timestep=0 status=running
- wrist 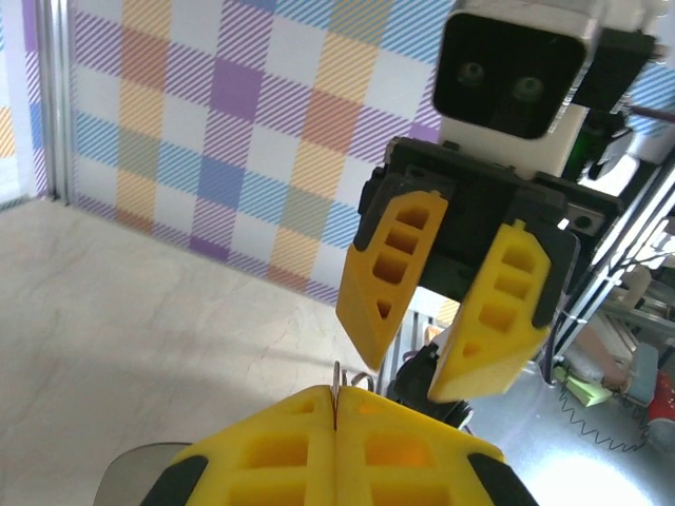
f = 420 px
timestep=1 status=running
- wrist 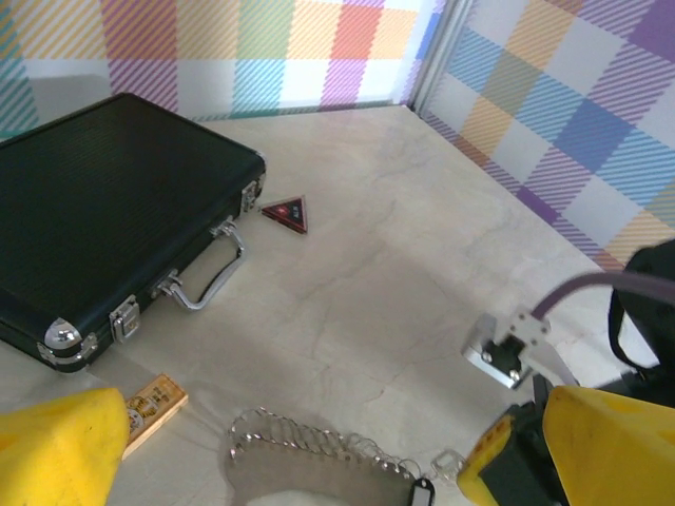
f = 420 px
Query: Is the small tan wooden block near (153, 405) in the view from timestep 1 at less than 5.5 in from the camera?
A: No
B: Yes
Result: A
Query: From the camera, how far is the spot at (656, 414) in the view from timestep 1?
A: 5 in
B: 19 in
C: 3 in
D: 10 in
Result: C
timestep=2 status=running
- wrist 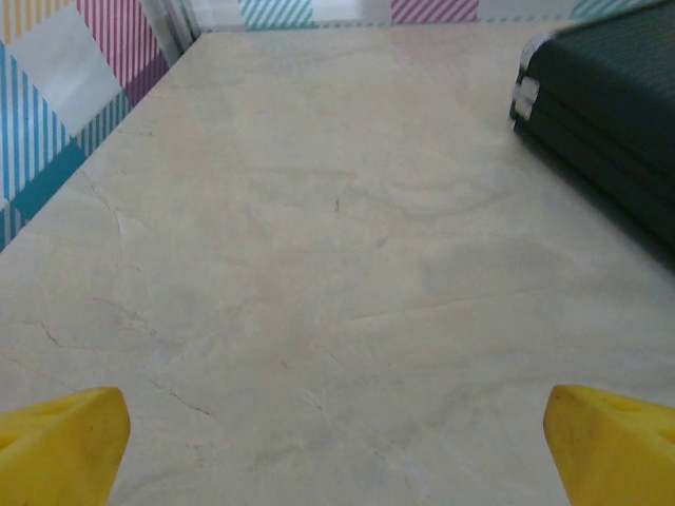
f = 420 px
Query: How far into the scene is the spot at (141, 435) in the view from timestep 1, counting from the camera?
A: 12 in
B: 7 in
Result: A
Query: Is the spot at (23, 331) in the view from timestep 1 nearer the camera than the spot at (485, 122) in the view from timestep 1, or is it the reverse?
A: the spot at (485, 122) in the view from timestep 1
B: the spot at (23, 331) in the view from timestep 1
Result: B
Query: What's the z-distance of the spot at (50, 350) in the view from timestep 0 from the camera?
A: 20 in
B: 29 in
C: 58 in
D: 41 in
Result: A
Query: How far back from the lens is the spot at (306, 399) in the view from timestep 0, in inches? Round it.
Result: 3 in
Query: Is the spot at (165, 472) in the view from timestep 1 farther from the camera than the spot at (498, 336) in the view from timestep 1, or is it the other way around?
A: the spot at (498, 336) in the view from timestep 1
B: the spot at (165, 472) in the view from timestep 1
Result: B
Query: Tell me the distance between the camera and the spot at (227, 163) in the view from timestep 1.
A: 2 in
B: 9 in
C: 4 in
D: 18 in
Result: D
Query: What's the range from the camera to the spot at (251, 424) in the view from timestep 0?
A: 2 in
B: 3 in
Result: B
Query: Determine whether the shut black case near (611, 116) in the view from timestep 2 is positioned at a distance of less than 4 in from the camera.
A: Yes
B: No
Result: B
